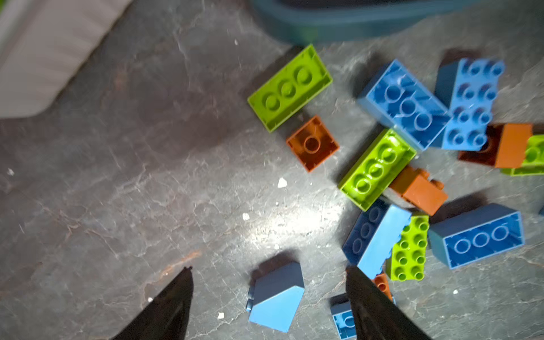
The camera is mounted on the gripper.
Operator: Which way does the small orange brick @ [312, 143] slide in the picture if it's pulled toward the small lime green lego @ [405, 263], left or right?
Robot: Right
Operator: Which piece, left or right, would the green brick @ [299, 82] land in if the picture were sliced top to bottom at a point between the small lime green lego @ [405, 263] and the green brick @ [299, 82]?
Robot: Left
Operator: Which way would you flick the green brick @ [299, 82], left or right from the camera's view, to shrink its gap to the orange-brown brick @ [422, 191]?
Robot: Right
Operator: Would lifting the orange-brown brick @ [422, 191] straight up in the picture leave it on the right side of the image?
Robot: Yes
